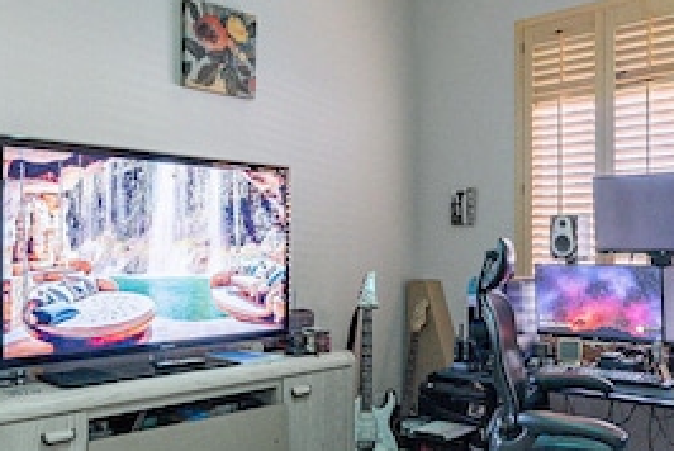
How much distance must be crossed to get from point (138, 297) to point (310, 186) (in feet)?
4.16

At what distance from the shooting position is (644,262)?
11.0ft

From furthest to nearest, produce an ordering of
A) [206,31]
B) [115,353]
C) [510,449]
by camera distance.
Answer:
[206,31] → [115,353] → [510,449]

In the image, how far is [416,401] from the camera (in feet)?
13.1

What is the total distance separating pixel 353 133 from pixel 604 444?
2.31 m

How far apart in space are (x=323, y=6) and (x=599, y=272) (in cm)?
192

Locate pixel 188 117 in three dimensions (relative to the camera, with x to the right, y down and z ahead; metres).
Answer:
(-0.65, -0.46, 3.16)

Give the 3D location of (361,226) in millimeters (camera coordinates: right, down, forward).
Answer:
(129, 14, 3938)

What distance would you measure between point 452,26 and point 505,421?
103 inches

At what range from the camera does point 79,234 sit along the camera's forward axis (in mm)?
2473

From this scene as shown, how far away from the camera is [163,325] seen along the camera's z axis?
2729 mm

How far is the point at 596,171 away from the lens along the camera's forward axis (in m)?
3.52

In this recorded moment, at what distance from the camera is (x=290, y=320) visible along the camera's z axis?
3.25 m

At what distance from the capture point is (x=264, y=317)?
3089mm

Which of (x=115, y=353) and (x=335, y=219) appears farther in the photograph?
(x=335, y=219)

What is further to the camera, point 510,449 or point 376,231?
point 376,231

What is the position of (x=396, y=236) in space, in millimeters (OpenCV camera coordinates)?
(341, 73, 4167)

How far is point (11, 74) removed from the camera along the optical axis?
8.55ft

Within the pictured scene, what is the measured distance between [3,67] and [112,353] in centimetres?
109

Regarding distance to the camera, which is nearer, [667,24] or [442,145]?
[667,24]

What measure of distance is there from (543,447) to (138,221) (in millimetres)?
1596

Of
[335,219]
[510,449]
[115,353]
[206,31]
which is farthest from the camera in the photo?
[335,219]

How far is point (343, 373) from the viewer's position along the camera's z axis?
10.4 feet
